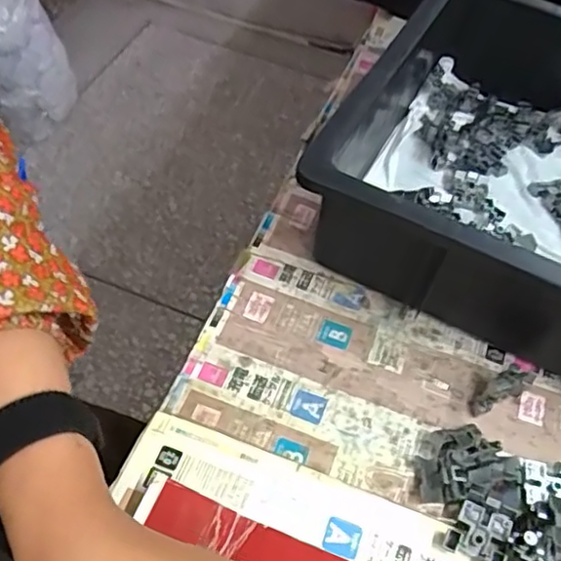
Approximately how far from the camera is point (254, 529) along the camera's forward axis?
0.33 meters

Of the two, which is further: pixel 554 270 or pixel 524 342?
pixel 524 342

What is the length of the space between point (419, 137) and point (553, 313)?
0.23 metres

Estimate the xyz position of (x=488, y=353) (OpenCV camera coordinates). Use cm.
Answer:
(14.2, 5.2, 43.3)

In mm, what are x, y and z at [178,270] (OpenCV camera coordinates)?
(-220, -15, 1345)

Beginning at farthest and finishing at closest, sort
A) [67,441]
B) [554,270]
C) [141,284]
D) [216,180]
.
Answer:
[216,180] → [141,284] → [554,270] → [67,441]

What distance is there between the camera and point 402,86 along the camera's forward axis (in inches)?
23.30

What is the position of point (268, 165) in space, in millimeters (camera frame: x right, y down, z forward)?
(-31, -274, 1579)

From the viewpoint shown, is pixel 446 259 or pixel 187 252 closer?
pixel 446 259

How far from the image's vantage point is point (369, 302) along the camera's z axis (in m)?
0.45

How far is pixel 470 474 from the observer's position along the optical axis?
351 mm

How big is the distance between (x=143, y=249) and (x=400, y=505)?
3.675 feet

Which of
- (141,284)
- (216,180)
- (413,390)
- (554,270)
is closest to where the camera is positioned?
(554,270)

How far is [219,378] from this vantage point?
1.279 ft

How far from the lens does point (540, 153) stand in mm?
575

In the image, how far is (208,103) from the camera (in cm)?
169.6

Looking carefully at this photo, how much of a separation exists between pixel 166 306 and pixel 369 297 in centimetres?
87.8

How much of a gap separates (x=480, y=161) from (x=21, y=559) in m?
0.45

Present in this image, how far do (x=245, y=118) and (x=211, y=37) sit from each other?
1.363 ft

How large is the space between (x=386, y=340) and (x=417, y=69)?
0.955 feet

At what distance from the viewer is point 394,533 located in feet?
1.10

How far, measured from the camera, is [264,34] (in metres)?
2.02

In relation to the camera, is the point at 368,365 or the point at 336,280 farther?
the point at 336,280
